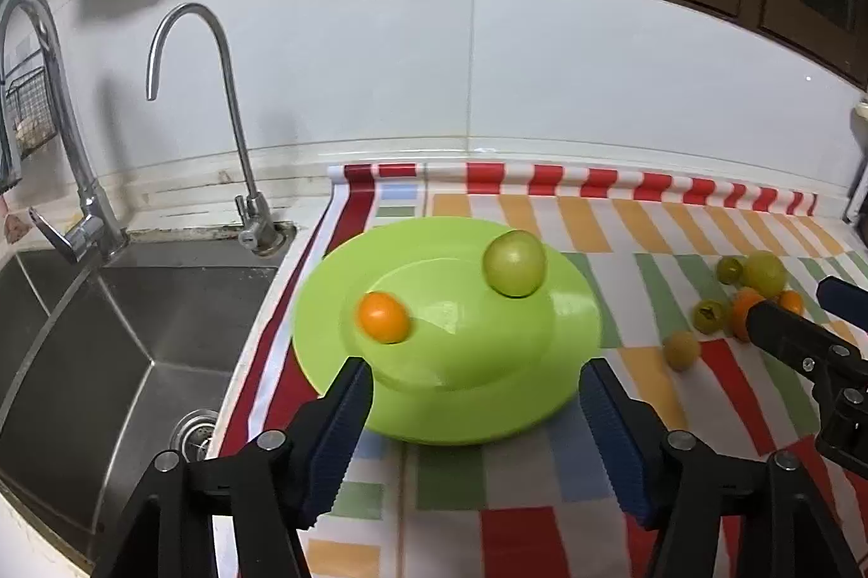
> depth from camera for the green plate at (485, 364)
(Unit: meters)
0.250 meters
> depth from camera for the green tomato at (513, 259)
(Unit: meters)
0.277 meters
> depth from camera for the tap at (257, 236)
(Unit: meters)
0.339 meters
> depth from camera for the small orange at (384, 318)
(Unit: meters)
0.247 meters
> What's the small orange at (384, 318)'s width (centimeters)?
3.8 centimeters
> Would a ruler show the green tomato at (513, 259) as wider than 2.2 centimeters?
Yep
